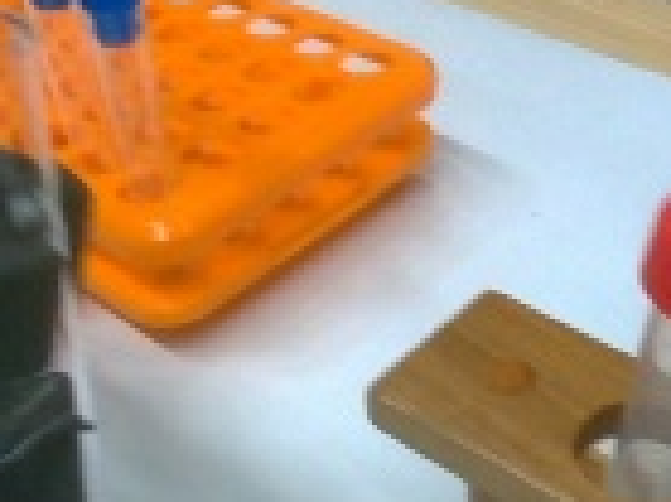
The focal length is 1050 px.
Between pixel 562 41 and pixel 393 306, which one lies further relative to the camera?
pixel 562 41

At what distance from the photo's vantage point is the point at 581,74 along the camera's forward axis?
42.8 centimetres

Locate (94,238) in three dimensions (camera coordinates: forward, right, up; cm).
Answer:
(30.8, -6.6, 0.3)

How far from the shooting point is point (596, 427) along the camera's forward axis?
0.560 feet

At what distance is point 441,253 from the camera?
13.66 inches

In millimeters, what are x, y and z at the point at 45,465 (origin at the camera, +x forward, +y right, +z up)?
(79, -21, -16)

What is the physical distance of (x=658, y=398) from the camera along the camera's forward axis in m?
0.145

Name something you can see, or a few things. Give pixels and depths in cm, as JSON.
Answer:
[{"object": "rack", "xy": [538, 417], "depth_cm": 17.0}]

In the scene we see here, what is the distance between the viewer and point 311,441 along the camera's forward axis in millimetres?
287

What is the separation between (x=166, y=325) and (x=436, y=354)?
0.469 ft

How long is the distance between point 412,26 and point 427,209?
0.452 ft

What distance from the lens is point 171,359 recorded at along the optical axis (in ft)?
1.051

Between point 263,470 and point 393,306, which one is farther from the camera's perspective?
point 393,306

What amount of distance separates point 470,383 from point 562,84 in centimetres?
27.2

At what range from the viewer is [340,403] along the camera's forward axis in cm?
29.8

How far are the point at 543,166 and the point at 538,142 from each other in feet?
0.055

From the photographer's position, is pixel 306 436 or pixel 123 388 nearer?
pixel 306 436

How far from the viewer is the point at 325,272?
0.345m
